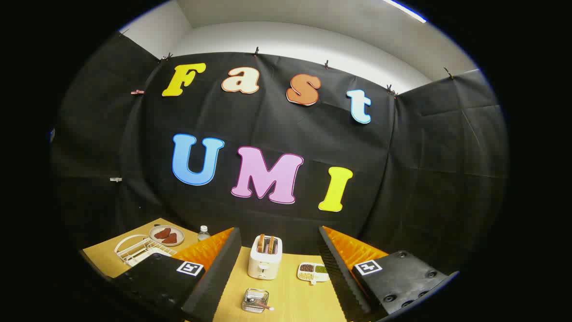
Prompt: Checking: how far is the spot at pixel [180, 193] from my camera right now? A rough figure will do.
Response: 78 centimeters

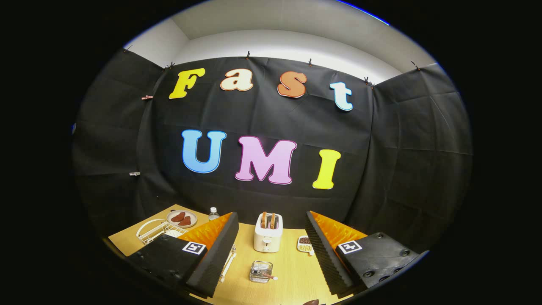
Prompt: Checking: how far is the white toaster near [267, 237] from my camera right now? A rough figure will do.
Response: 49 centimeters

